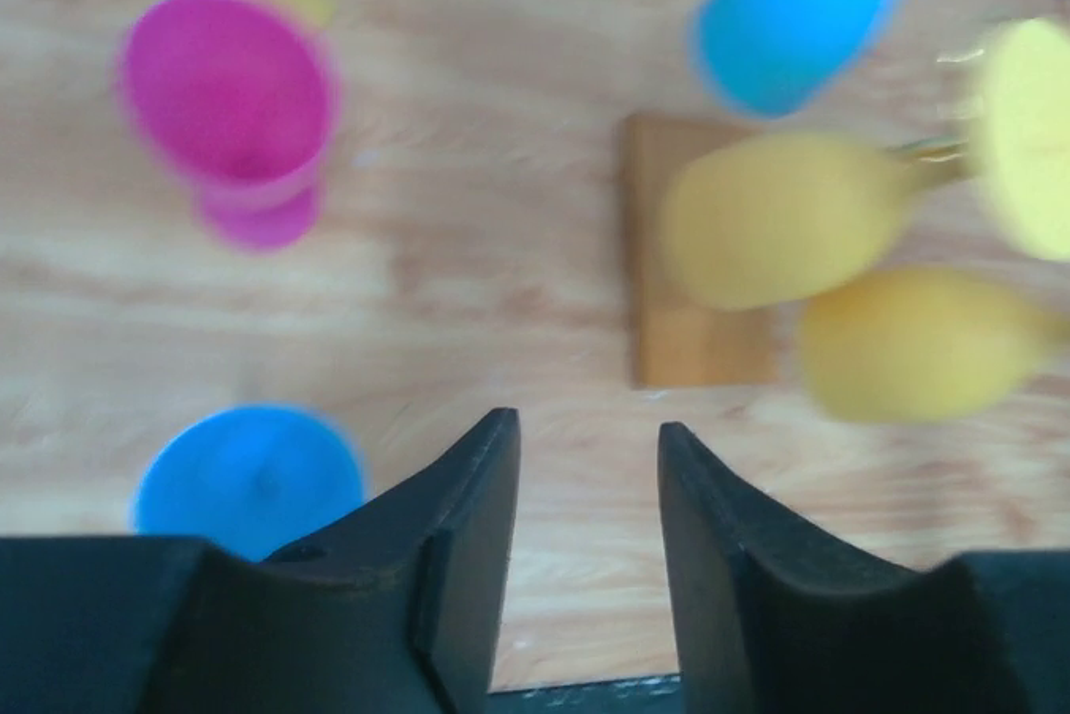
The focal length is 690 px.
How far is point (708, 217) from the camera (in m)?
0.310
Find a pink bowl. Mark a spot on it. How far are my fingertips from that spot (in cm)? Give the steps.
Where the fingertips would meet: pixel (584, 426), depth: about 14.9 cm
Pink bowl: pixel (228, 81), depth: about 28.7 cm
Ahead = object depth - fingertip depth = 28.7 - 14.9 = 13.8 cm
Right of the fingertips: about -15.2 cm
Down from the fingertips: about -12.9 cm
Distance = sqrt(ahead^2 + right^2 + down^2) = sqrt(13.8^2 + (-15.2)^2 + (-12.9)^2) = 24.2 cm
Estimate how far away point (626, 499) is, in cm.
51.7
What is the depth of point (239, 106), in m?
0.290
